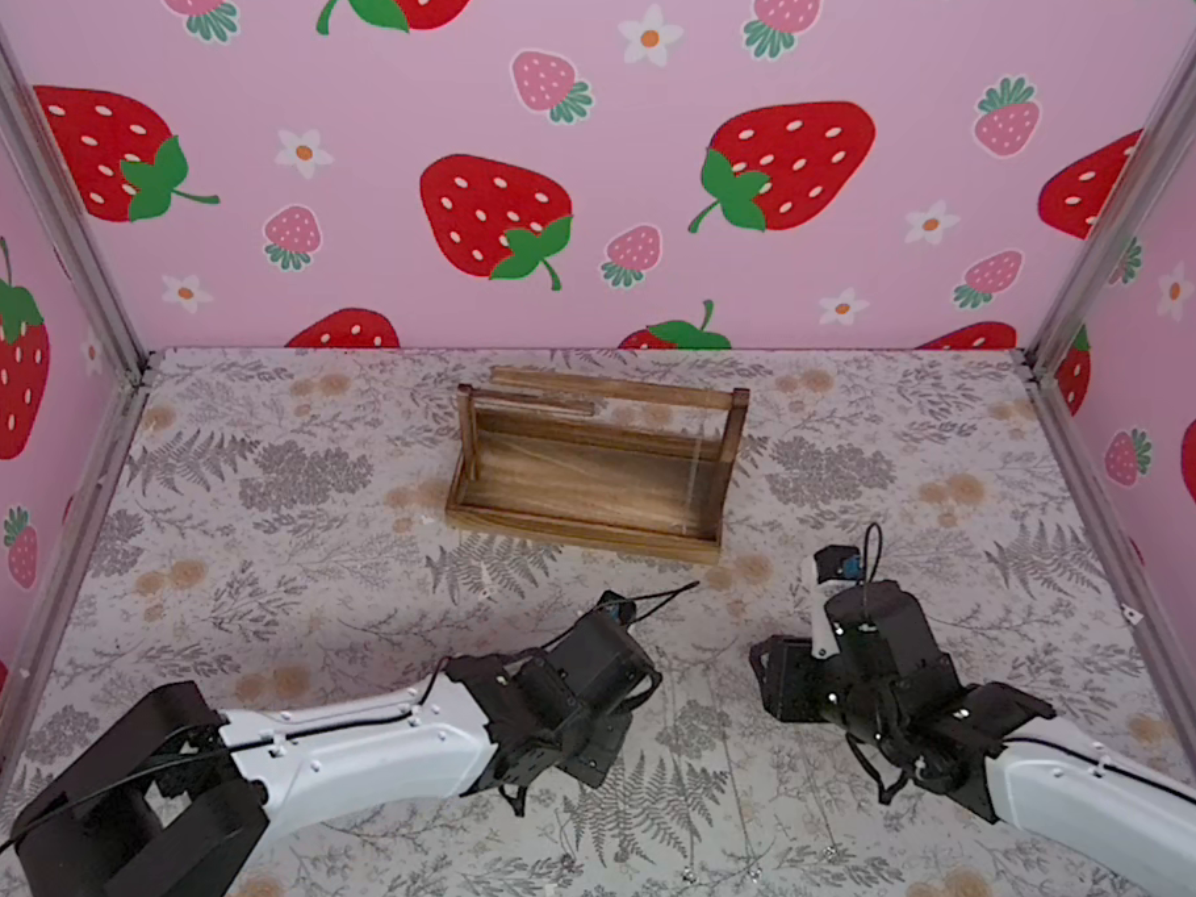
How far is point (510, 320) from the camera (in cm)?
123.4
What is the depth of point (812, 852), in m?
0.848
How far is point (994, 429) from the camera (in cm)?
116.8
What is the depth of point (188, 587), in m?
1.025
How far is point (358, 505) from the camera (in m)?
1.089
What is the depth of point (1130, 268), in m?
1.110
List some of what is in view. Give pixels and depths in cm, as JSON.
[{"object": "wooden jewelry display stand", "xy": [546, 453], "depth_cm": 113.6}]
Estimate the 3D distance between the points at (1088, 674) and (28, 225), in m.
1.213
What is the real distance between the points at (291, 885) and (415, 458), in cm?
48.3
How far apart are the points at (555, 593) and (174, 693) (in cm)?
57.5
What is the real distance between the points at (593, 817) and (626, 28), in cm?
75.7
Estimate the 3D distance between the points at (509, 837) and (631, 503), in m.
0.392
